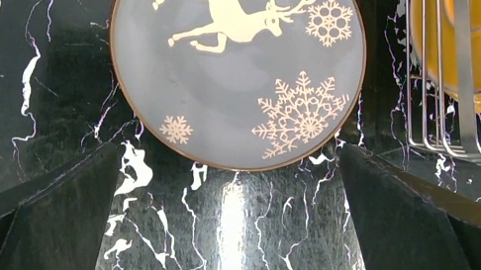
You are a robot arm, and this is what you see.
Input: What is the lateral distance, with direction, from the gripper tips to the dish rack seen at (463, 142)?
[A] right 158mm [B] left 158mm
Output: [A] right 158mm
Input: Forward distance along the gripper's pointing direction, fingertips to the grey-brown deer plate seen at (239, 36)?
[A] 266mm [B] 178mm [C] 80mm [D] 119mm
Output: [B] 178mm
Input: Question for the scene: gripper goes 50mm ahead in its facing direction — is the dish rack seen at (463, 142) still beyond it?
[A] Yes [B] No
Output: [A] Yes
